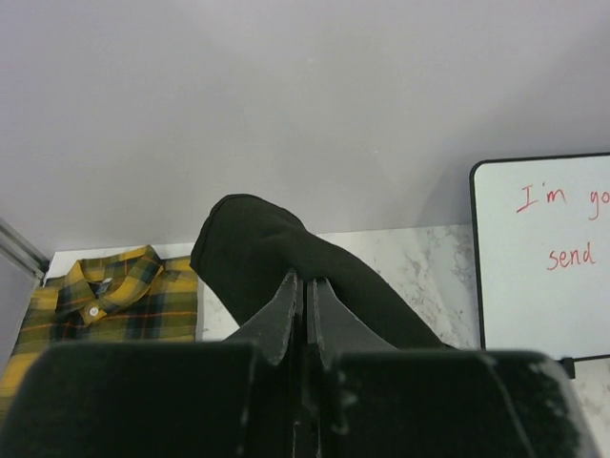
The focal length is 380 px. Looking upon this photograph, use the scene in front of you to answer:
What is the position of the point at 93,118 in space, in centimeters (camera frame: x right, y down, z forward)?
(-26.7, -13.7, 45.6)

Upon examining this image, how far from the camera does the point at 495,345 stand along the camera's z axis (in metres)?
0.524

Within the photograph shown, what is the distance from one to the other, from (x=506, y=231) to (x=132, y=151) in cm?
53.1

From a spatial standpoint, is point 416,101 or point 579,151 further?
point 579,151

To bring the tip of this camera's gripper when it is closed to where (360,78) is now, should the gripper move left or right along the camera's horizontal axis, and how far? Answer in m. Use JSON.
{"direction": "right", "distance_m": 0.061}

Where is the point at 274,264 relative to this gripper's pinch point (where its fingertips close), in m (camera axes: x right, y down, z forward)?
(-0.013, -0.004, 0.008)

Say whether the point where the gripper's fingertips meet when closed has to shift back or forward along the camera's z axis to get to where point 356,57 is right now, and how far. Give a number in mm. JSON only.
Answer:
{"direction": "forward", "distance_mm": 272}

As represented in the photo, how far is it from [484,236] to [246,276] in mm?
445

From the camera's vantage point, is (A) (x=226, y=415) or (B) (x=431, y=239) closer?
(A) (x=226, y=415)

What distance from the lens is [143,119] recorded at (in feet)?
1.521

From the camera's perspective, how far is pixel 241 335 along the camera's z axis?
8.3 cm

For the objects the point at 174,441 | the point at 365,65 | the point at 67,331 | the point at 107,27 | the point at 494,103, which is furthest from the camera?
the point at 67,331

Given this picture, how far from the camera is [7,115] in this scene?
17.39 inches

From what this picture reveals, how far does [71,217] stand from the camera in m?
0.604

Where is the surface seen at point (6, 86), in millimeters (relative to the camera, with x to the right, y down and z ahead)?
(-339, -160, 412)

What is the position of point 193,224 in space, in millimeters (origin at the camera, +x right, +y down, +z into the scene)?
(-203, -10, 649)

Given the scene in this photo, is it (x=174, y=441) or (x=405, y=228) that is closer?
(x=174, y=441)

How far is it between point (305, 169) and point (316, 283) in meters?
0.449

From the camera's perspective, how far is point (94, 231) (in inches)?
25.14

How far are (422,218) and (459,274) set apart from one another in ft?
0.392

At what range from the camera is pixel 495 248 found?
524 mm

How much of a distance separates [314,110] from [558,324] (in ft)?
1.504

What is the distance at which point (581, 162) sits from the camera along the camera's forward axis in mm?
534

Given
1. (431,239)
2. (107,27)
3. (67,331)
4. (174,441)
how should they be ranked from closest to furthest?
(174,441)
(107,27)
(67,331)
(431,239)

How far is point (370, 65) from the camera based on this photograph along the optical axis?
43.0 cm

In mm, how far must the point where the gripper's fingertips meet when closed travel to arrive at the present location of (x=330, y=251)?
16

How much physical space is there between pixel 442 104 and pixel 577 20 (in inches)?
6.22
